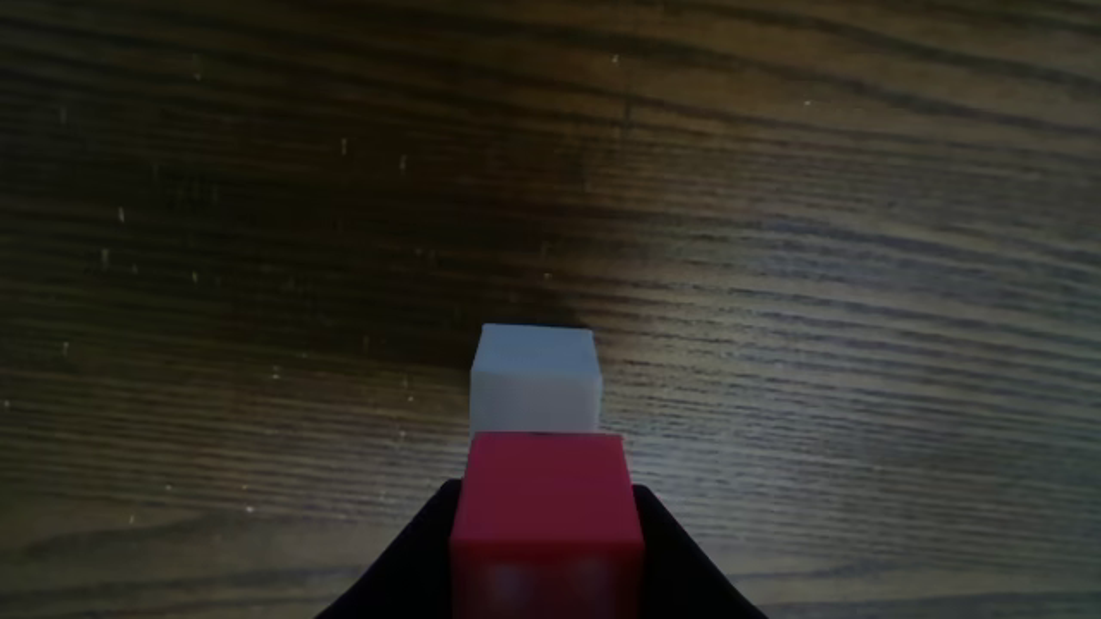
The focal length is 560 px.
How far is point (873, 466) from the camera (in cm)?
14.4
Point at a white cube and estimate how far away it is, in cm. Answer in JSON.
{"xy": [539, 379], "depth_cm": 11.1}
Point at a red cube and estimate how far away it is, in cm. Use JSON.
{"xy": [547, 504], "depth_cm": 8.1}
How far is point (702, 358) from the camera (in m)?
0.135
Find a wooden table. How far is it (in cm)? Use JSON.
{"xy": [859, 205], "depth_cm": 12.4}
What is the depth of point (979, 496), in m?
0.147
